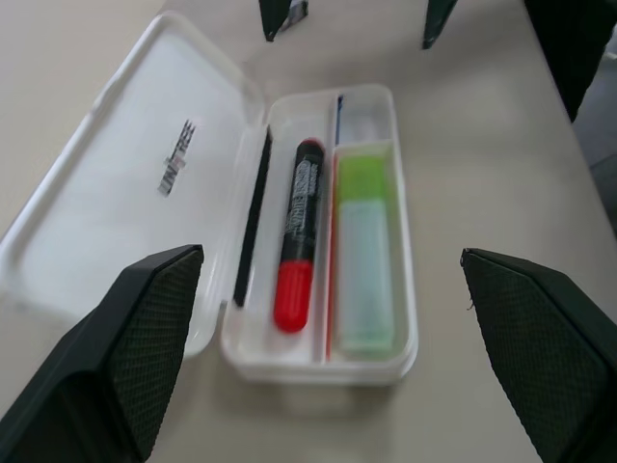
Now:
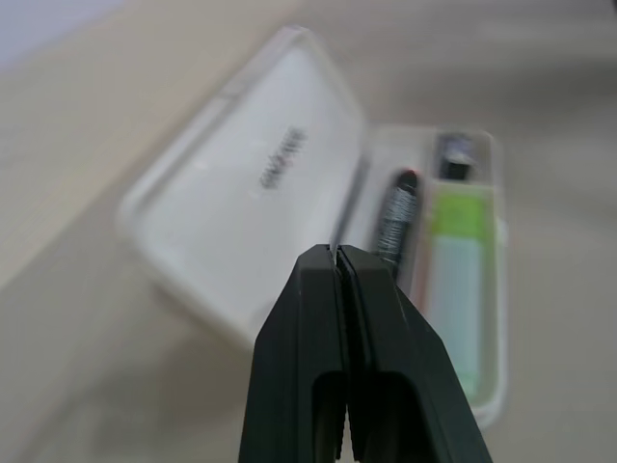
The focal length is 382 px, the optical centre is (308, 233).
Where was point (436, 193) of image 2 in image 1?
[337, 159]
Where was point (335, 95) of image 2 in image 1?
[220, 79]
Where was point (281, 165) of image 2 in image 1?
[171, 168]
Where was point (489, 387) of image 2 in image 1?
[402, 338]
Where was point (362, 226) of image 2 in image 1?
[275, 206]
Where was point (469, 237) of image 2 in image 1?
[373, 198]
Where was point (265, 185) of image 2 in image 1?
[156, 193]
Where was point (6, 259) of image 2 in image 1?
out of view
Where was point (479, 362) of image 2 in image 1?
[391, 317]
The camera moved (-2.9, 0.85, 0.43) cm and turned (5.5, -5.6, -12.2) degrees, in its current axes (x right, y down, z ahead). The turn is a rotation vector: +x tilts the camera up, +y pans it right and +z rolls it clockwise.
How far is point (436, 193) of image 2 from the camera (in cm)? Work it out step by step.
Match in image 1: (337, 159)
Lens distortion: small
Without the rotation = (337, 159) rotated by (-5.5, 5.6, 12.2) degrees = (385, 207)
Parallax in x = 385 − 436 = -51 px
Pixels from centre = 385 − 308 = 77 px
Depth = (focal length × move right − pixels from centre × move ahead) ÷ parallax = (382 × (-2.9) − 77 × 0.43) ÷ (-51) = (-1107.8 − 33.11) ÷ (-51) = -1140.91 ÷ (-51) = 22.4 cm
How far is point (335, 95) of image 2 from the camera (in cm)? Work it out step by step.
Match in image 1: (220, 79)
Lens distortion: small
Without the rotation = (220, 79) rotated by (-5.5, 5.6, 12.2) degrees = (290, 111)
Parallax in x = 290 − 335 = -45 px
Pixels from centre = 290 − 308 = -18 px
Depth = (focal length × move right − pixels from centre × move ahead) ÷ parallax = (382 × (-2.9) − (-18) × 0.43) ÷ (-45) = (-1107.8 − (-7.74)) ÷ (-45) = -1100.06 ÷ (-45) = 24.4 cm
